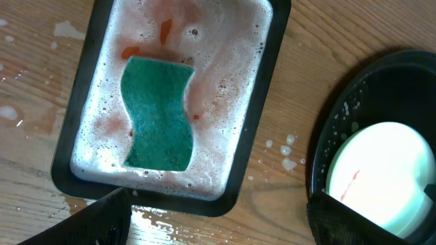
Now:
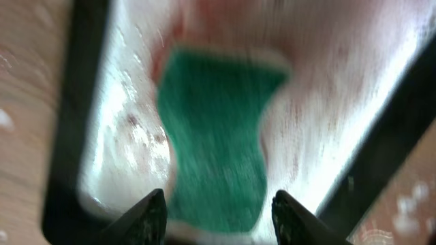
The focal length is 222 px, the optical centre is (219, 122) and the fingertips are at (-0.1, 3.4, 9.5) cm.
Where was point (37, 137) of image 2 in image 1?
[37, 125]
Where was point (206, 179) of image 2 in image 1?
[153, 135]
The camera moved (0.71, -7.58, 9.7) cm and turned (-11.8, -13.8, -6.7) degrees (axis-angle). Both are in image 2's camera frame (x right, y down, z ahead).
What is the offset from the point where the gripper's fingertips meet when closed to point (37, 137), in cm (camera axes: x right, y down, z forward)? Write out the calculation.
In image 1: (37, 125)
Lens distortion: small
With the camera's turn undone = (37, 125) rotated by (11.8, 13.8, 6.7) degrees = (113, 66)
Shift in x = 113 - 37 = 76 px
Pixels from centre = 113 - 219 = -106 px
Depth = (focal length · move right - pixels from centre · move ahead) / shift = (222 · 0.71 - (-106) · 9.7) / 76 = (157.62 - (-1028.2)) / 76 = 1185.82 / 76 = 15.6 cm
Right of the camera = (x - centre x) · depth / focal length = (37 - 219) · 15.6 / 222 = -12.8 cm
Down from the camera = (y - centre y) · depth / focal length = (137 - 122) · 15.6 / 222 = 1.1 cm
From the fingertips = (right, down, depth) - fingertips = (-12.8, 1.1, 15.6) - (-0.1, 3.4, 9.5) = (-12.7, -2.3, 6.1) cm
Would the fingertips close on that exact spot? no
